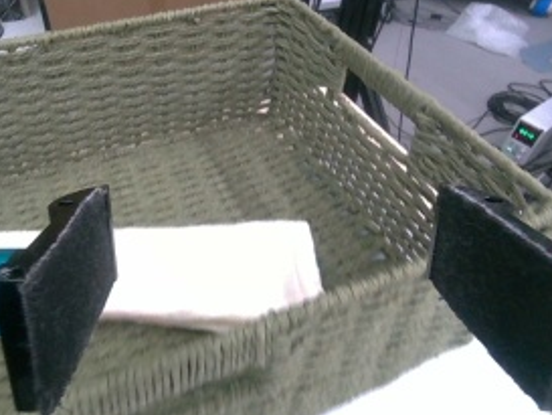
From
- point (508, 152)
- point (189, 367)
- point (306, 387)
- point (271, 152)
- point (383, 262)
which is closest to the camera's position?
point (189, 367)

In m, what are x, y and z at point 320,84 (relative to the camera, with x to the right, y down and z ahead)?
(0.034, -0.097, 0.348)

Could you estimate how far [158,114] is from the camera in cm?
36.9

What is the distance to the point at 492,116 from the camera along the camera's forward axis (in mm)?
1693

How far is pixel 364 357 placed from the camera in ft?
0.72

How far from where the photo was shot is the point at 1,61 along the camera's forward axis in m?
0.28

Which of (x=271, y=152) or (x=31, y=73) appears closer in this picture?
(x=31, y=73)

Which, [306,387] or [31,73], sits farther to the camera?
[31,73]

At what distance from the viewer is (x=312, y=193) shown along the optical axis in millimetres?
363

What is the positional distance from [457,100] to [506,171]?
172.7cm

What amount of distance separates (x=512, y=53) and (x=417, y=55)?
1.443 ft

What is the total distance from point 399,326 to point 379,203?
0.422 ft

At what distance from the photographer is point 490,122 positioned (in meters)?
1.67

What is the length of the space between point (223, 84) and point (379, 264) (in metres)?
0.20

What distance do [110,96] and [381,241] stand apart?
23.7cm

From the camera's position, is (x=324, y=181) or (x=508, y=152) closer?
(x=324, y=181)

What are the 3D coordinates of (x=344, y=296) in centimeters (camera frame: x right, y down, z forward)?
(2.5, 3.3, 16.7)

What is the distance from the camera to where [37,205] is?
325 millimetres

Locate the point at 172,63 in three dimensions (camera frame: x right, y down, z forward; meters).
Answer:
(-0.083, -0.115, 0.342)

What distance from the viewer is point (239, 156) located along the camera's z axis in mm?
385

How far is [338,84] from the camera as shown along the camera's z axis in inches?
13.01

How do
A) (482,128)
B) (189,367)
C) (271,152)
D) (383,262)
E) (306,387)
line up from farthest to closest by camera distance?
(482,128) → (271,152) → (383,262) → (306,387) → (189,367)

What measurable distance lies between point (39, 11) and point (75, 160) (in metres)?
1.60
